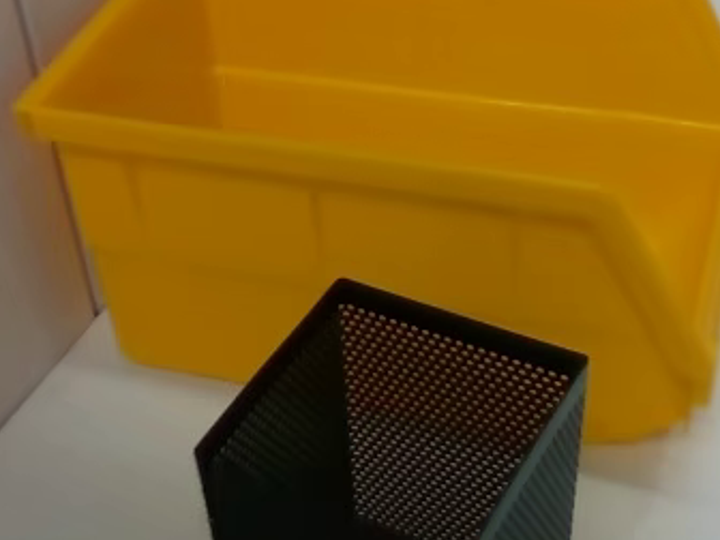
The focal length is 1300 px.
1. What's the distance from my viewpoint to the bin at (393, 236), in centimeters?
The camera is 39.5 cm from the bin at (393, 236).
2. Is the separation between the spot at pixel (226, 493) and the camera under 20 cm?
Nope
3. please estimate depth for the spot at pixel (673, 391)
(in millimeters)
The camera is 406 mm from the spot at pixel (673, 391).
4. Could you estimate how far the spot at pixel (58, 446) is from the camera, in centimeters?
45.6 cm or so.
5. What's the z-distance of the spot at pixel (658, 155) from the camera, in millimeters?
Roughly 487 mm from the viewpoint.
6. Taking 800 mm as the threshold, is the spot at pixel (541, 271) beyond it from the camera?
Nope
